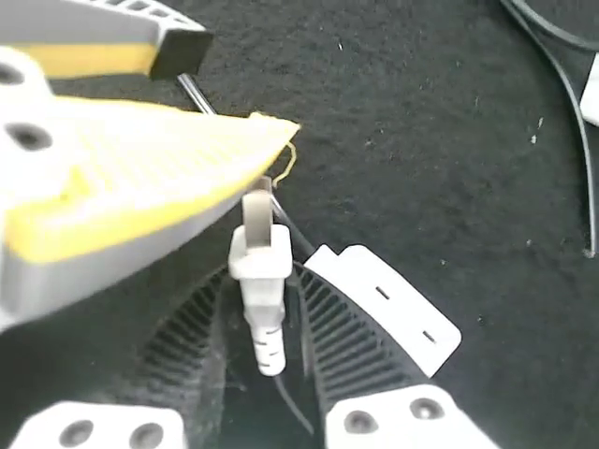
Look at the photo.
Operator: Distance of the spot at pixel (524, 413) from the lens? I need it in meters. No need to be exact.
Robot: 0.16 meters
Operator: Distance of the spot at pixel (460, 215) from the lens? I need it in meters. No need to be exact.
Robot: 0.17 meters
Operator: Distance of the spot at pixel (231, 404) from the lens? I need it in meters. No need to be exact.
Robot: 0.16 meters
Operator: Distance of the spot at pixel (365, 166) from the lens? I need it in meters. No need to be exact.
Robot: 0.17 meters
